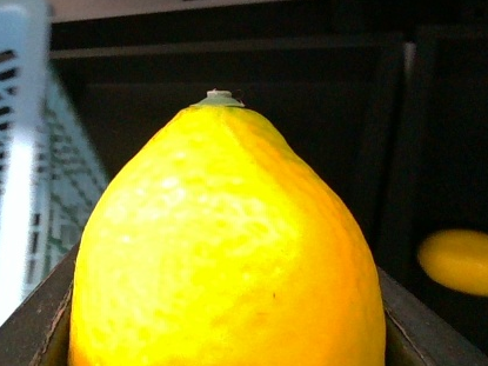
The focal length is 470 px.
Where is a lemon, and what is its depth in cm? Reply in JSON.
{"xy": [227, 304], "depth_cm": 6.2}
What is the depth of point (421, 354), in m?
0.065
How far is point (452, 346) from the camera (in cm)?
6.6
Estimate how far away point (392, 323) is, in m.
0.071
